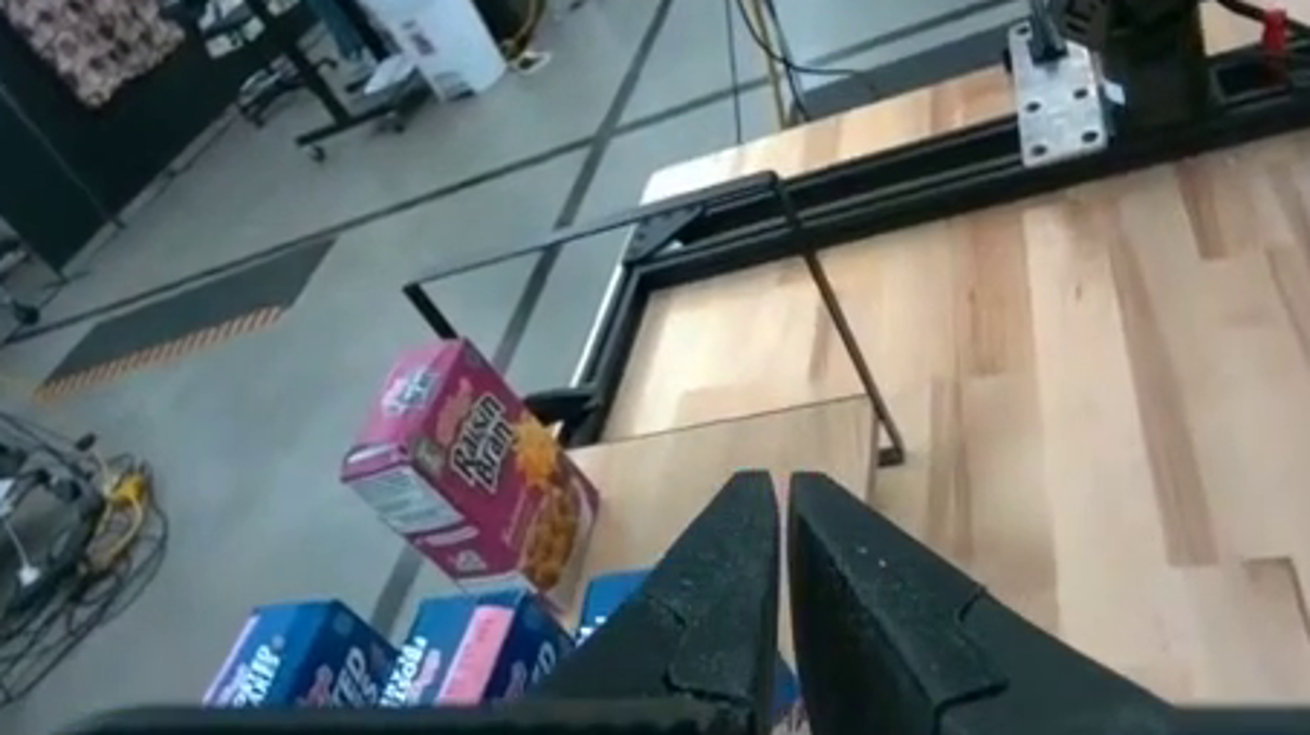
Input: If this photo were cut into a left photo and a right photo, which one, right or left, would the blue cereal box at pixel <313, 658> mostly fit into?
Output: left
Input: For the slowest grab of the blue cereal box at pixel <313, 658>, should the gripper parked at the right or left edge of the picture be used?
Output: right
